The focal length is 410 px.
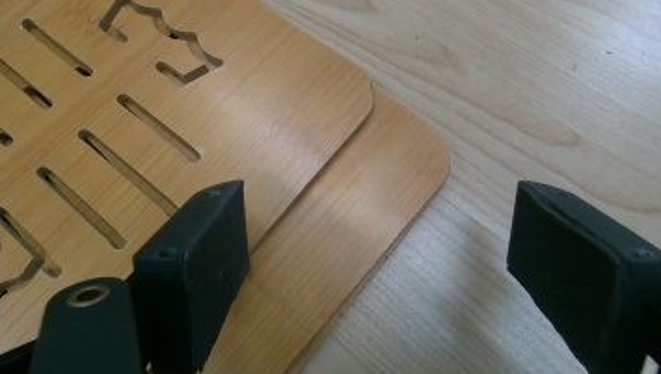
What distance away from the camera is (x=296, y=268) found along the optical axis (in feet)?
0.35

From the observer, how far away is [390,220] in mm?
111

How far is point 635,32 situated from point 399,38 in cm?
8.4

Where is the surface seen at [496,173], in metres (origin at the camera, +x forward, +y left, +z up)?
(0.122, -0.051, 0.004)

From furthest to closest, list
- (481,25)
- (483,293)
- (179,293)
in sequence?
(481,25), (483,293), (179,293)

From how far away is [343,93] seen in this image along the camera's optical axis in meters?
0.12

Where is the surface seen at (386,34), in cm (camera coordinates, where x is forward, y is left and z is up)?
(14.1, -2.0, 5.4)

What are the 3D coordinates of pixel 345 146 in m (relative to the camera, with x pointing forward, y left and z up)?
(0.119, -0.004, 0.012)

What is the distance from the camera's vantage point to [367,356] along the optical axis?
10.7cm

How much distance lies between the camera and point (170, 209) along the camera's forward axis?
11.4 centimetres

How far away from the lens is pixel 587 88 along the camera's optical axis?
0.428ft

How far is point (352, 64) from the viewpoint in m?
0.13

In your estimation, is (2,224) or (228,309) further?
(2,224)

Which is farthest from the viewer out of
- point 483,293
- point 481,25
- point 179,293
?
point 481,25

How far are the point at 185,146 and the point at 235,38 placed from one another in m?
0.04

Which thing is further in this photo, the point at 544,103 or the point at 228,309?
the point at 544,103

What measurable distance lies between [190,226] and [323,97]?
67 millimetres

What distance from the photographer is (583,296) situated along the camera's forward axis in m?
0.07

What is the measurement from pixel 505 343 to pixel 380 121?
7.0 cm

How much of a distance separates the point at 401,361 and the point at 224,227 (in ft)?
0.20

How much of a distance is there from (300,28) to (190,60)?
40mm

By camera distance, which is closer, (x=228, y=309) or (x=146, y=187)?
(x=228, y=309)

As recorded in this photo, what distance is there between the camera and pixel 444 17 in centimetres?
14.2
